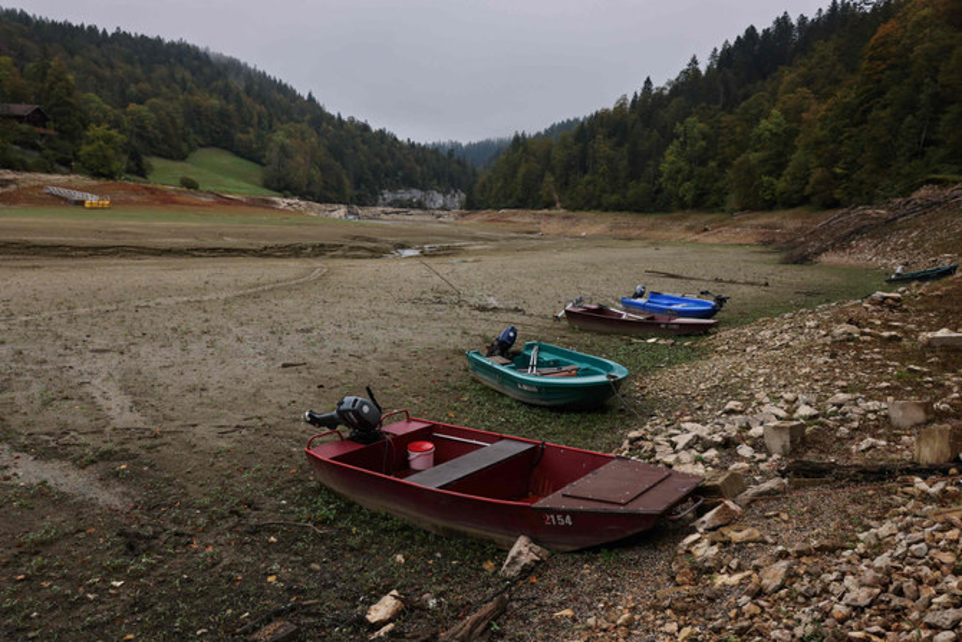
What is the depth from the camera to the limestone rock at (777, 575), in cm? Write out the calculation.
Edges: (775, 562), (775, 591)
Actual size across the view ~ 24.0 cm
Size in the image = 591 - 562 = 29 px
Focal length ~ 500 px
Distance from the camera = focal length * actual size / size in the image = 500 * 24.0 / 29 = 413.8 cm
